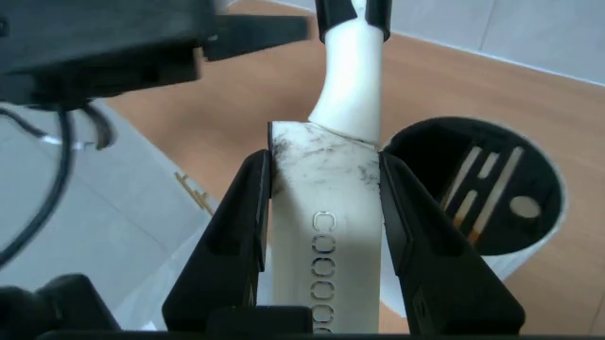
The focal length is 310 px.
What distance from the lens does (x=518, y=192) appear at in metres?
0.24

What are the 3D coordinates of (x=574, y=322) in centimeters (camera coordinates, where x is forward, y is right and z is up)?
(31.2, 27.6, -15.7)

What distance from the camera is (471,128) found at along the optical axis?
0.27 meters

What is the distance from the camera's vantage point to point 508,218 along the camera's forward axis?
0.762 ft

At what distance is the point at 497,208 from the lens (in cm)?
23.6

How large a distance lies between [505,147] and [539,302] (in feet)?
0.63

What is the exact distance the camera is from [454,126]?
0.28m

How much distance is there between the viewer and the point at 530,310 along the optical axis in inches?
12.76

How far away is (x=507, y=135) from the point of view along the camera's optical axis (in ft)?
0.86

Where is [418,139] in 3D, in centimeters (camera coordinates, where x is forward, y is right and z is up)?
(27.5, 10.3, 2.6)

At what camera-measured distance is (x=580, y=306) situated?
31.9 centimetres

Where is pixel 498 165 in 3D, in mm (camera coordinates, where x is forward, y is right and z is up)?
(254, 162, 2)

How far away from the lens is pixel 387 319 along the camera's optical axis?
1.081 ft
